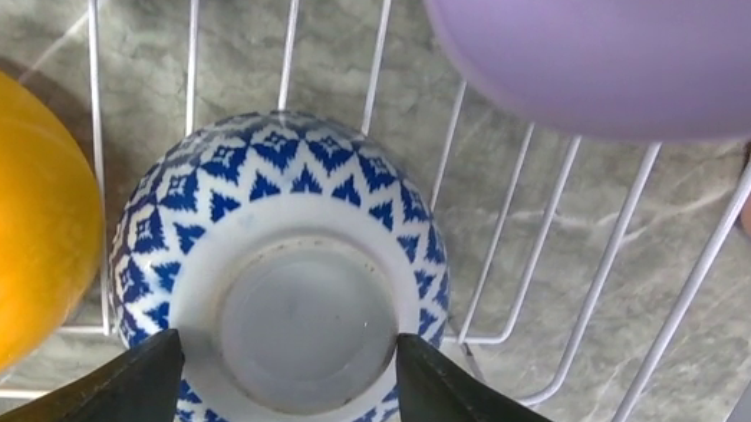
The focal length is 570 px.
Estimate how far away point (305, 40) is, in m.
0.20
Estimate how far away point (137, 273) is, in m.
0.15
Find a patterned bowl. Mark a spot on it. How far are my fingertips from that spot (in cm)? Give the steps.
Where the fingertips would meet: pixel (285, 347), depth ≈ 14.9 cm
Patterned bowl: pixel (276, 240), depth ≈ 14.0 cm
Ahead = object depth - fingertip depth = 14.0 - 14.9 = -0.9 cm
Right of the fingertips ≈ -0.2 cm
Down from the fingertips ≈ -2.8 cm
Total distance = √(ahead² + right² + down²) = √((-0.9)² + (-0.2)² + (-2.8)²) = 2.9 cm
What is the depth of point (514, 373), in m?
0.28
